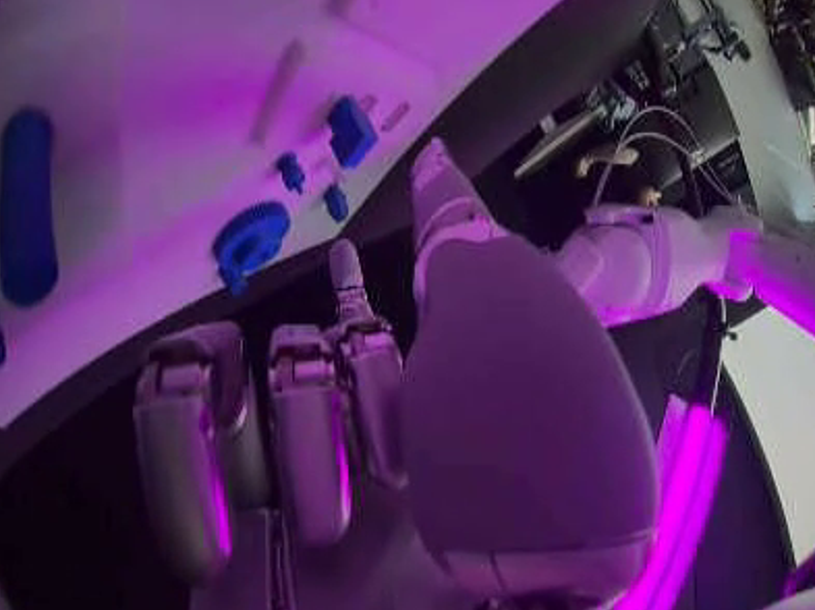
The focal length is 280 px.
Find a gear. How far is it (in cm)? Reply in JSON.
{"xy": [251, 241], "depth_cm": 17.9}
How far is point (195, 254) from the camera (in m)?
0.155
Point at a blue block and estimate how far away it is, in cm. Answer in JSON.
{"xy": [353, 131], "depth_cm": 12.7}
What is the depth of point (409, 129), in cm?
22.5
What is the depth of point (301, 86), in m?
0.108
